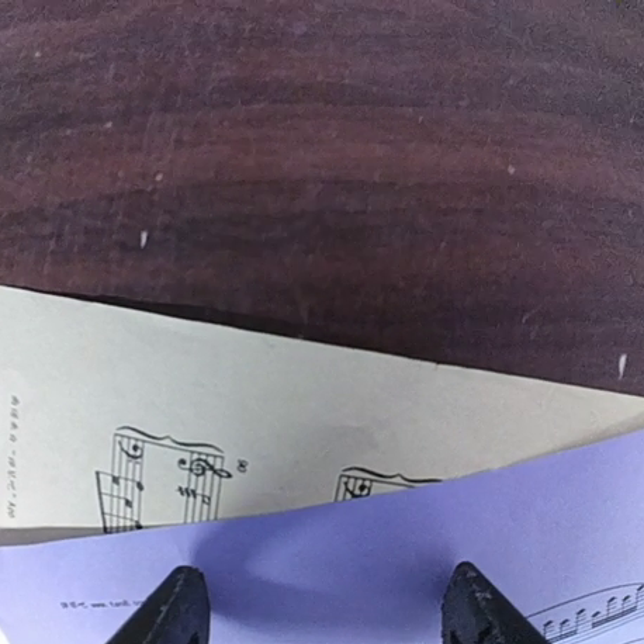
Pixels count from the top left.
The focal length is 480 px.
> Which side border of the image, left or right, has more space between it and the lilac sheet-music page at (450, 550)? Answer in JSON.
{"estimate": "left"}
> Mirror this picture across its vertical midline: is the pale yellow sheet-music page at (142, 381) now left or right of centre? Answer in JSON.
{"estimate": "right"}
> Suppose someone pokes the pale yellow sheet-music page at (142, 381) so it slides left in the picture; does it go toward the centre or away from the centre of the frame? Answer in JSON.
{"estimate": "away from the centre"}
